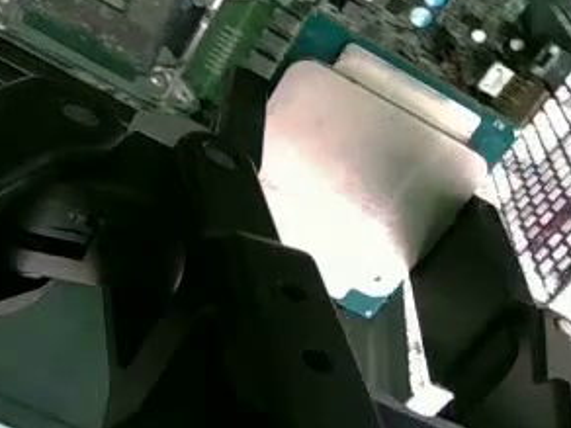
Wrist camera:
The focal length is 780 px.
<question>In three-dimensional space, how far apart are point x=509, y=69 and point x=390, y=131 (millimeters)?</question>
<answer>Approximately 180mm.</answer>
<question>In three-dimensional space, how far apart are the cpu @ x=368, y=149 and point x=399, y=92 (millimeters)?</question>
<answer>Approximately 12mm.</answer>
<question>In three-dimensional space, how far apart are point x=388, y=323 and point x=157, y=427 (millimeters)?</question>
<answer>Approximately 246mm.</answer>
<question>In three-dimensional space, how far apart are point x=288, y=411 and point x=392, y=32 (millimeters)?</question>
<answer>Approximately 265mm.</answer>
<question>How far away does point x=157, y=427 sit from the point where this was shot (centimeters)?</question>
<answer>Around 7.5cm.</answer>
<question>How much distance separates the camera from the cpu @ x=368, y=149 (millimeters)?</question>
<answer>146mm or so.</answer>
